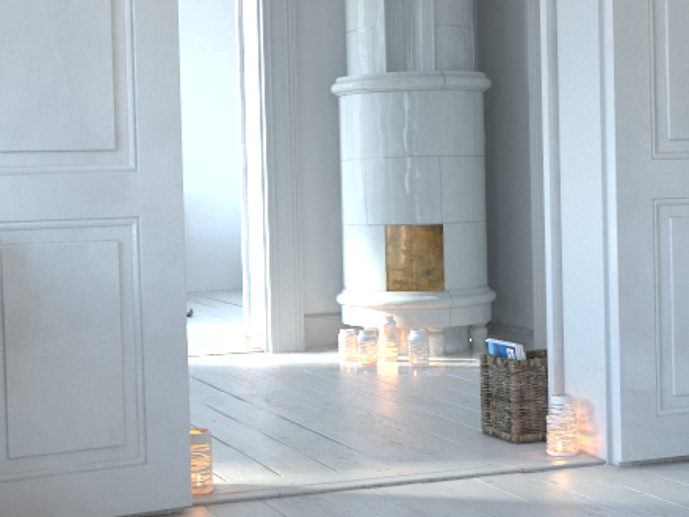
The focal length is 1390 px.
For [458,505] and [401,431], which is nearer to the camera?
[458,505]

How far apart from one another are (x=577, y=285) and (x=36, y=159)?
1.74 metres

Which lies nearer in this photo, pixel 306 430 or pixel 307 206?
pixel 306 430

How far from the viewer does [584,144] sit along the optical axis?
416 cm

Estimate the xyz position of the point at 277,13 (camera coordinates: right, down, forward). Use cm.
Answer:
(-33, -121, 682)

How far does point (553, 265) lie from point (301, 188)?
278 centimetres

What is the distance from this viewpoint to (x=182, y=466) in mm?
3551

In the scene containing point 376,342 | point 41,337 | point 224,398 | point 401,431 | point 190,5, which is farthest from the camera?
point 190,5

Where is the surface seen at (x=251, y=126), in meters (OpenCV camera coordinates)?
(-0.47, -0.67, 6.97)

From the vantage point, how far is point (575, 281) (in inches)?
167

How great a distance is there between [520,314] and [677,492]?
3.30 m

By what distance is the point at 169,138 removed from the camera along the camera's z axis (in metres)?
3.50

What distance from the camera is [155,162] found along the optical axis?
3482mm

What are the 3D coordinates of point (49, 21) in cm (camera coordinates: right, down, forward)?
(-72, -58, 332)

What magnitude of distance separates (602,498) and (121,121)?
62.4 inches

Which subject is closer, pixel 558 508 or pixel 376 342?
pixel 558 508

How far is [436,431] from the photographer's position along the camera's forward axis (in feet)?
15.4

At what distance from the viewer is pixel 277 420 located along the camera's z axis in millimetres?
4949

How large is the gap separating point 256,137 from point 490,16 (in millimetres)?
1374

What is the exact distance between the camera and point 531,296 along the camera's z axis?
22.7 ft

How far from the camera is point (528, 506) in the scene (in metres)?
3.62

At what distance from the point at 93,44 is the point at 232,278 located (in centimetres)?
767

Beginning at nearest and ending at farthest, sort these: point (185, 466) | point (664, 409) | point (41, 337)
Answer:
point (41, 337), point (185, 466), point (664, 409)
